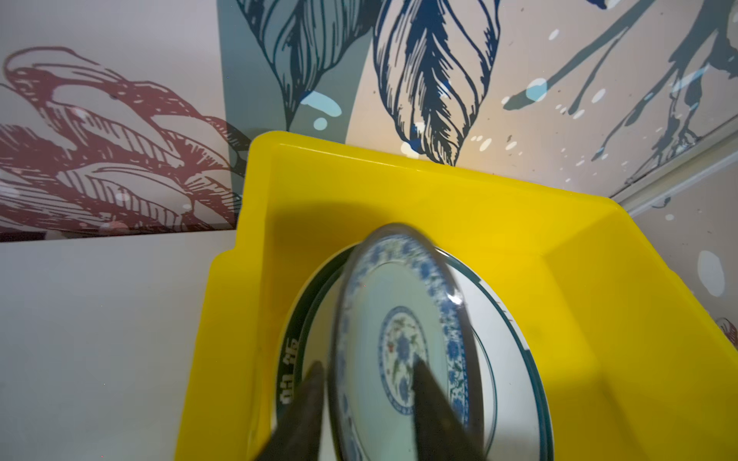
In image coordinates, must the yellow plastic bin @ (519, 224) move up or down to reach the white dark-rimmed plate @ (499, 339)?
down
Which horizontal side of the yellow plastic bin @ (519, 224) does the robot's hand occupy in the photo?
left
In the frame, is the white dark-rimmed plate @ (499, 339) left or right of the gripper jaws?
right
